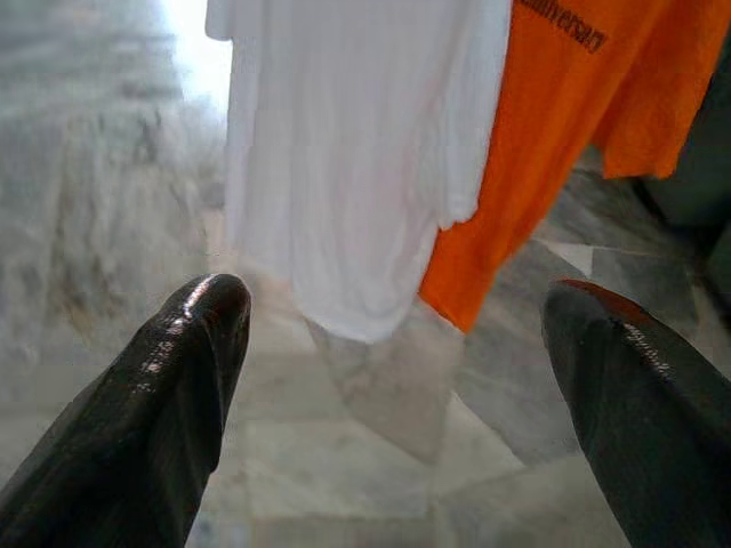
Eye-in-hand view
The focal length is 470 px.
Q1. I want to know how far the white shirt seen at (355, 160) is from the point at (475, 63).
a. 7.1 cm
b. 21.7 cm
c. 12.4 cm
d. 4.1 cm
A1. b. 21.7 cm

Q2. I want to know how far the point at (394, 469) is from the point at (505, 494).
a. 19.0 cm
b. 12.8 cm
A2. a. 19.0 cm

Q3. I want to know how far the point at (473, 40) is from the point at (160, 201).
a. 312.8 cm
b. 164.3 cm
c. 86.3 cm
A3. c. 86.3 cm

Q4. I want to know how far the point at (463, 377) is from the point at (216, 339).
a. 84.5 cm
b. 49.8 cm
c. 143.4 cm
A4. a. 84.5 cm

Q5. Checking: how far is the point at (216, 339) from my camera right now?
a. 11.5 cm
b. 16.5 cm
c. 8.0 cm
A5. c. 8.0 cm

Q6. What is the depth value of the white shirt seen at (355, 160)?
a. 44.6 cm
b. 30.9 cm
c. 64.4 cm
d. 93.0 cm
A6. c. 64.4 cm

